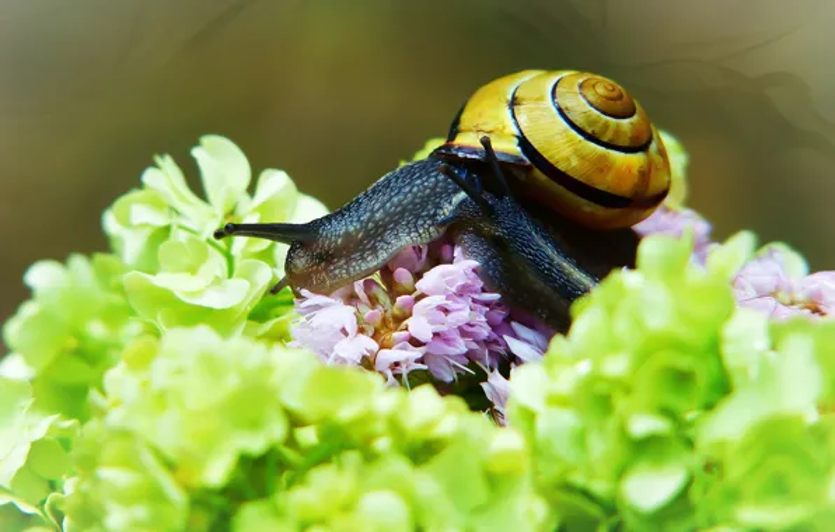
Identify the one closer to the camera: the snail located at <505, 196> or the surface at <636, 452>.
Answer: The surface at <636, 452>
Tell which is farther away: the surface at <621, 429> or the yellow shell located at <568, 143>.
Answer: The yellow shell located at <568, 143>
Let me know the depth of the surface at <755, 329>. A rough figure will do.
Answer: 8 centimetres
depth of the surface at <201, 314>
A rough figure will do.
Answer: 12 centimetres
